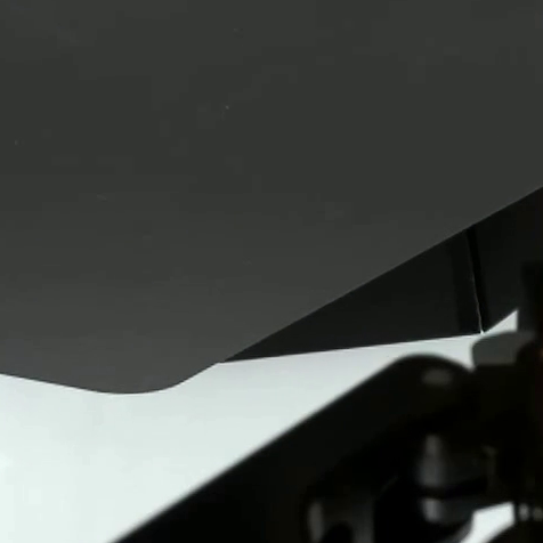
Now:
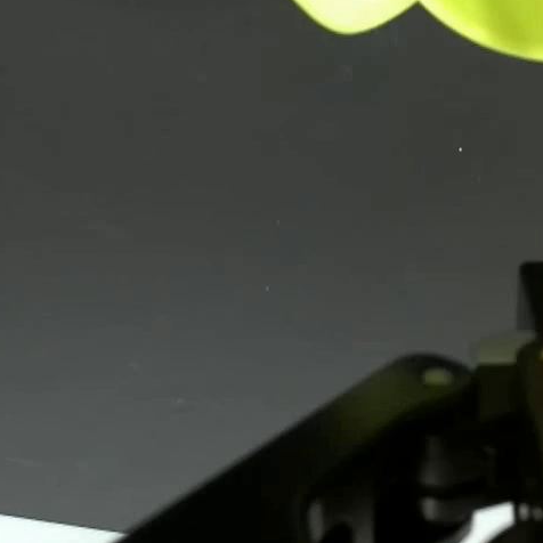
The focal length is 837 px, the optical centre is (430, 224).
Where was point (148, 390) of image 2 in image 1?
[116, 226]
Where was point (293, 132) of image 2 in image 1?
out of view
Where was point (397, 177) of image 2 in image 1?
out of view
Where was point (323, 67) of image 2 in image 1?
out of view
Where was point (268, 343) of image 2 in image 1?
[232, 173]
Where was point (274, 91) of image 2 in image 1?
out of view
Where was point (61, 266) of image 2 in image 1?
[21, 79]
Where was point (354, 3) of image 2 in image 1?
out of view
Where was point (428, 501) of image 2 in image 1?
on the gripper
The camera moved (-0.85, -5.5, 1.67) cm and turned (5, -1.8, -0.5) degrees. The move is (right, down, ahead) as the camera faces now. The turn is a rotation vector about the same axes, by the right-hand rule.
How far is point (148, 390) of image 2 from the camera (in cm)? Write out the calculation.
Match in image 1: (116, 226)
Lens distortion: small
Corrected for the turn = (116, 226) rotated by (-5, 1.8, 0.5) degrees = (144, 296)
Parallax in y = 296 - 390 = -94 px
Pixels from centre = 296 - 224 = 72 px
Depth = (focal length * move down - pixels from centre * move ahead) / parallax = (837 * (-5.5) - 72 * 1.67) / (-94) = (-4603.5 - 120.24) / (-94) = -4723.74 / (-94) = 50.3 cm
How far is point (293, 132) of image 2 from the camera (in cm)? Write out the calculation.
Match in image 1: out of view, so can't triangulate
Depth ~ 32.9 cm
